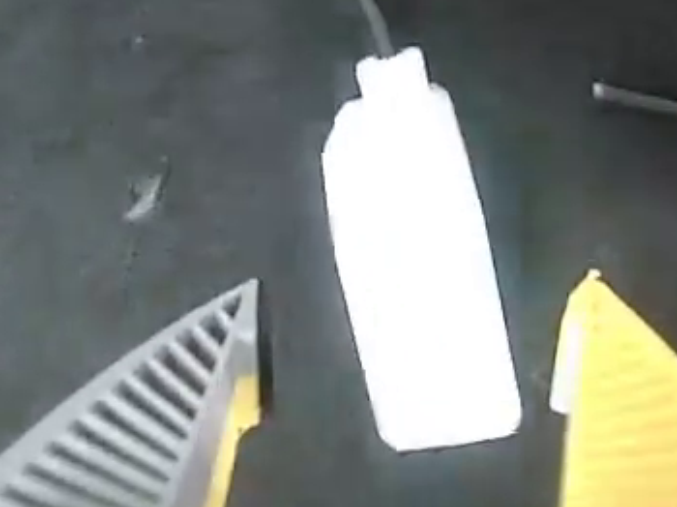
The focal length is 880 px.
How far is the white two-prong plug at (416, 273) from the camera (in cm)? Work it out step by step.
Physical span: about 5.6 cm
Edges: (372, 56), (452, 445)
Span in pixels = sqrt((452 - 372)^2 + (445 - 56)^2) = 397 px
Depth = focal length * physical span / span in pixels = 880 * 5.6 / 397 = 12.4 cm
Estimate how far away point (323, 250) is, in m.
0.146
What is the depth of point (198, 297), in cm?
15.0
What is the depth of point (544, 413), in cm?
15.6
